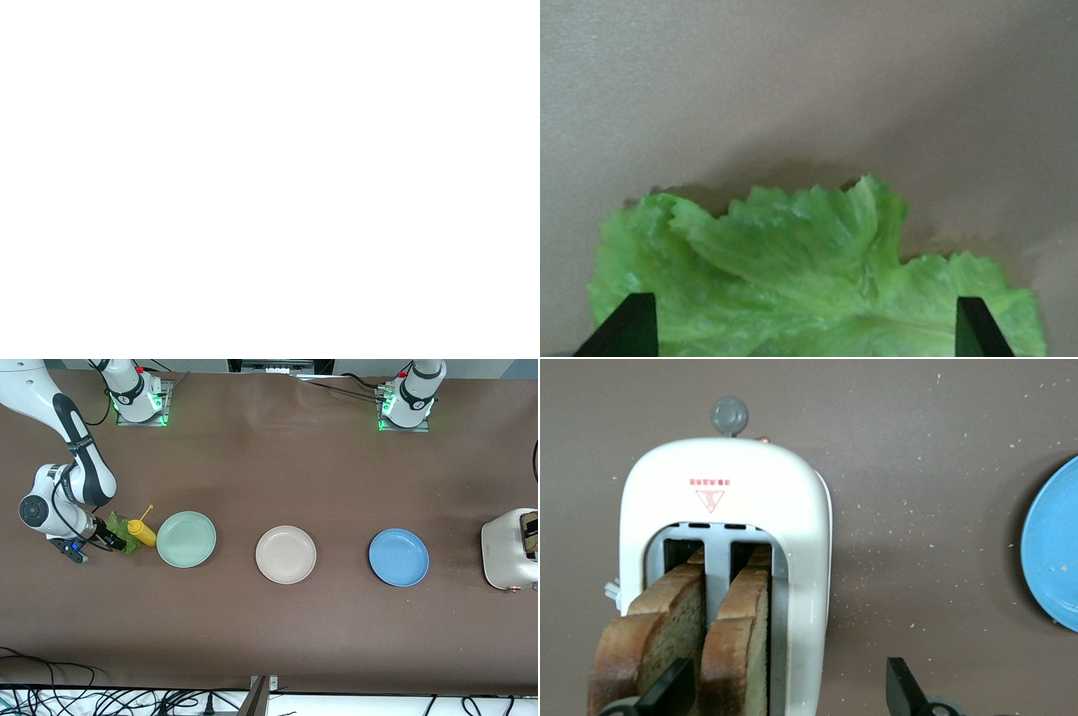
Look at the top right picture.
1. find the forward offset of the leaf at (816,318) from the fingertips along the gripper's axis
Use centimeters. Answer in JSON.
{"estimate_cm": 1.2}
